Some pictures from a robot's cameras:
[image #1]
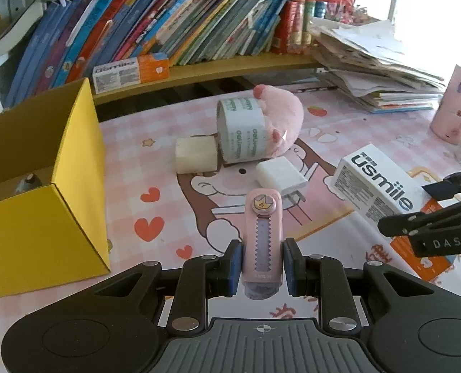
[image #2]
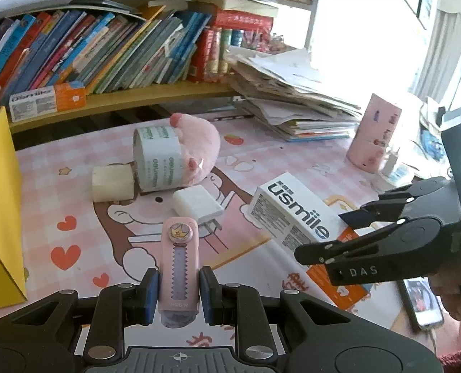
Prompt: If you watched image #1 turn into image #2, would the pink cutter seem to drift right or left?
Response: left

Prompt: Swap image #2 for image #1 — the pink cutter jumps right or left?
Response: right

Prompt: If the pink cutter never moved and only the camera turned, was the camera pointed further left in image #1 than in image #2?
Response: yes

